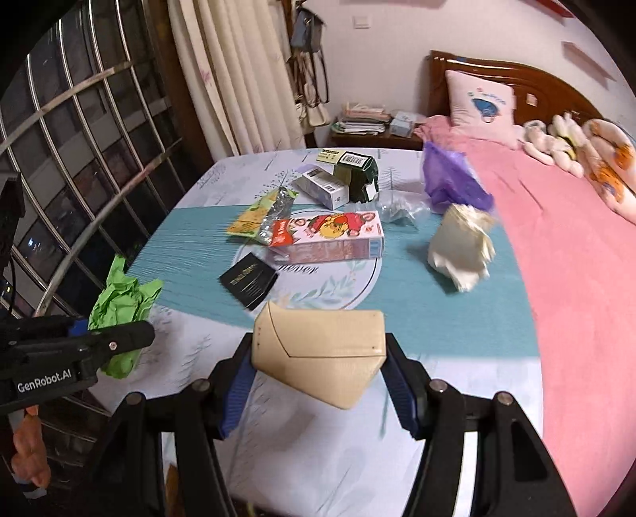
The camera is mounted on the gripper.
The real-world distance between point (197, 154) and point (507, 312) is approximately 100.9 centimetres.
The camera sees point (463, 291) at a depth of 25.3 centimetres.
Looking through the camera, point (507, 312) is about 22.5 centimetres away.
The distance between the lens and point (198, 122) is 66.2 centimetres.
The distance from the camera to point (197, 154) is 76.7 centimetres.
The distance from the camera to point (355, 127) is 100.9 centimetres.
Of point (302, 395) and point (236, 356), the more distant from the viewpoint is point (302, 395).
